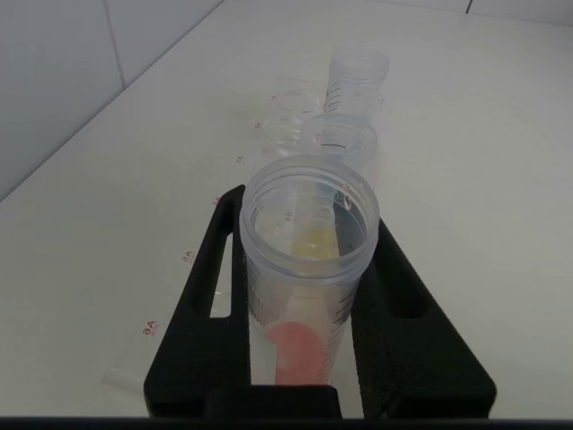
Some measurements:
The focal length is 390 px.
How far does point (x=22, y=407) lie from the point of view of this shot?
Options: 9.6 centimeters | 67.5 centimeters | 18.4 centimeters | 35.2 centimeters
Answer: 18.4 centimeters
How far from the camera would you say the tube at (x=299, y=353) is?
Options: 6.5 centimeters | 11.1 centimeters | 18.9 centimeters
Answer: 11.1 centimeters
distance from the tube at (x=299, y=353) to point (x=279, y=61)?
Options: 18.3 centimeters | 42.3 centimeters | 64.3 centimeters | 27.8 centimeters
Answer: 42.3 centimeters
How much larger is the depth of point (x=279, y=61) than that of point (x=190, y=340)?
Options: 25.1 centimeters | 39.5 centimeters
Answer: 39.5 centimeters
